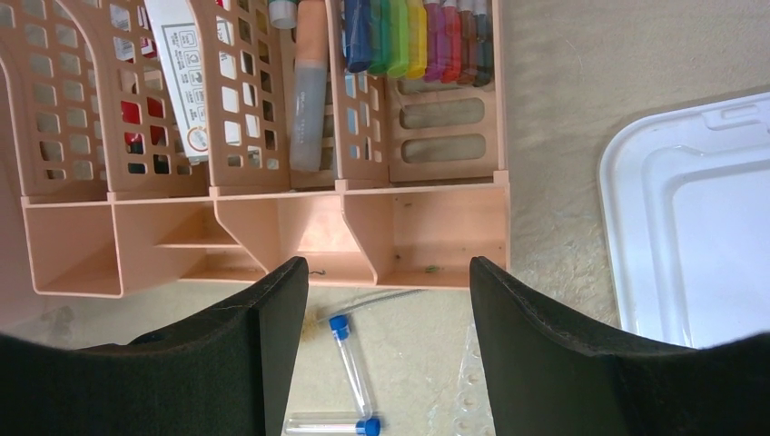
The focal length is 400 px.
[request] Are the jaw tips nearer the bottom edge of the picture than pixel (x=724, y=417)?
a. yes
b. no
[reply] b. no
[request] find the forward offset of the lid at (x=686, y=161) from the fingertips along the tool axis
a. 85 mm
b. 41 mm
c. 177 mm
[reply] a. 85 mm
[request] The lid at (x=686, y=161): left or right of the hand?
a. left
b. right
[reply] b. right
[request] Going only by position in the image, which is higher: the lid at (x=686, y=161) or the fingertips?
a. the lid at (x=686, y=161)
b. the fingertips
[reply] a. the lid at (x=686, y=161)
